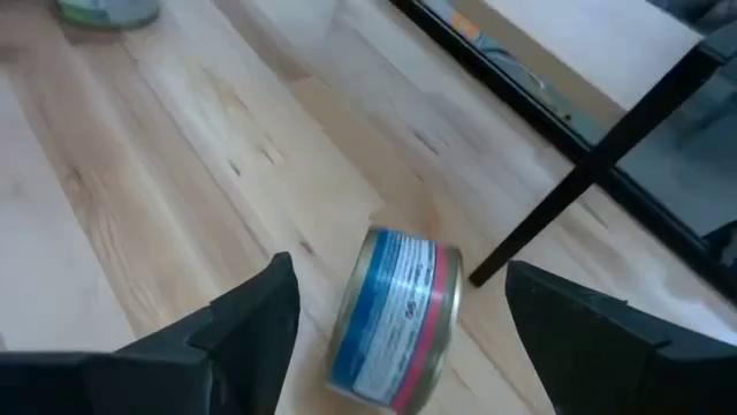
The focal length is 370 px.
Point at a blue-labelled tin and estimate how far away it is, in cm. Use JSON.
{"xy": [395, 316], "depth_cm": 14.1}
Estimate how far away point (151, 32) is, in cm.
31.8
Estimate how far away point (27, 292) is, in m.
0.18
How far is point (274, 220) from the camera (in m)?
0.24
